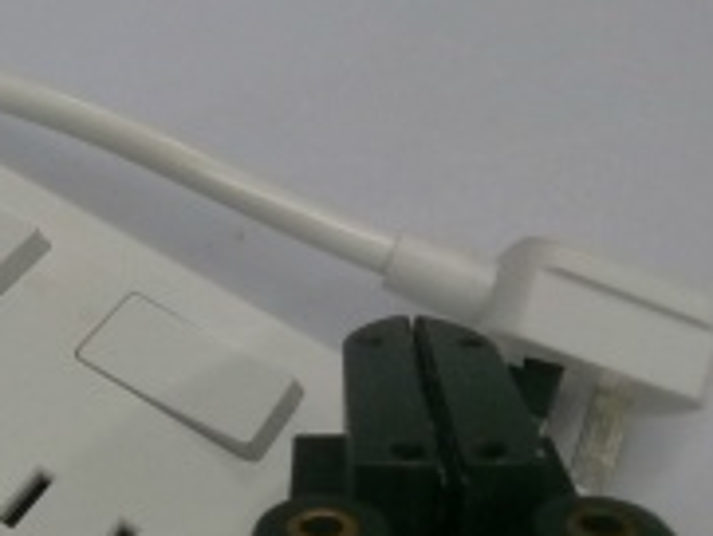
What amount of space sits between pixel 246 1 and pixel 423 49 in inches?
1.76

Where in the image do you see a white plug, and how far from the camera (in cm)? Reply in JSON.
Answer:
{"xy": [608, 321], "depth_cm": 12.7}

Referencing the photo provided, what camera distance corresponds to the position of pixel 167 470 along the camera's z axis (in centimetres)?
10.7

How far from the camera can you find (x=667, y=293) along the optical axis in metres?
0.129

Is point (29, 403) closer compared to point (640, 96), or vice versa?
point (29, 403)

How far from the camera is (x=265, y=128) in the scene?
0.614ft

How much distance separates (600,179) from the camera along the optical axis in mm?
198

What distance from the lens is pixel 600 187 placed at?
19.7 cm

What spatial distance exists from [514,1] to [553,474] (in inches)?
7.19

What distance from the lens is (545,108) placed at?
21.0cm

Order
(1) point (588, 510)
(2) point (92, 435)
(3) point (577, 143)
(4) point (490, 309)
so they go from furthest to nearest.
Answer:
(3) point (577, 143) → (4) point (490, 309) → (2) point (92, 435) → (1) point (588, 510)

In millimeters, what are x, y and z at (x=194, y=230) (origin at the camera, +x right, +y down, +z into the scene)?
(-31, -7, 165)

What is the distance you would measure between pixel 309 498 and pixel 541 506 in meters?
0.020

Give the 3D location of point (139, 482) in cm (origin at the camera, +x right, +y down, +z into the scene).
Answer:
(-2.8, 2.7, 10.6)

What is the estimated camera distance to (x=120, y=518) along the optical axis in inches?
4.02

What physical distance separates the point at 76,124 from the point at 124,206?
0.021 metres

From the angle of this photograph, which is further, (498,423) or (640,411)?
(640,411)

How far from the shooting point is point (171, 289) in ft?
0.413
